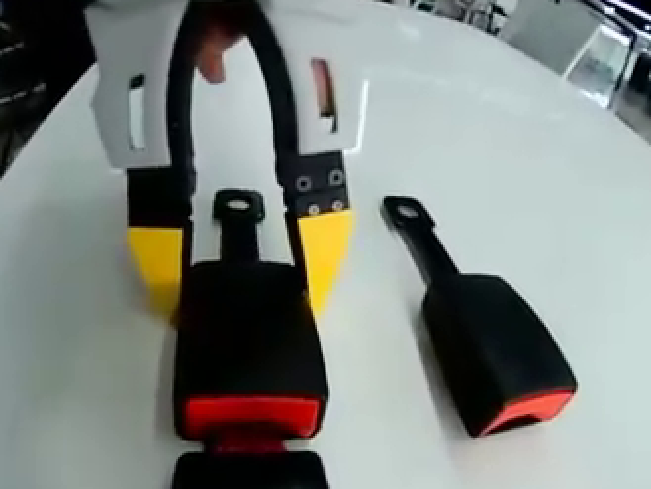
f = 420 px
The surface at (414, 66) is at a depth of 0.59 metres.
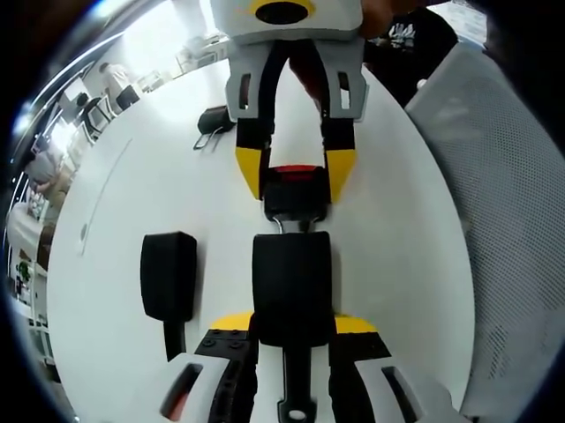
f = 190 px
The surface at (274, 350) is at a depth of 0.11 metres.
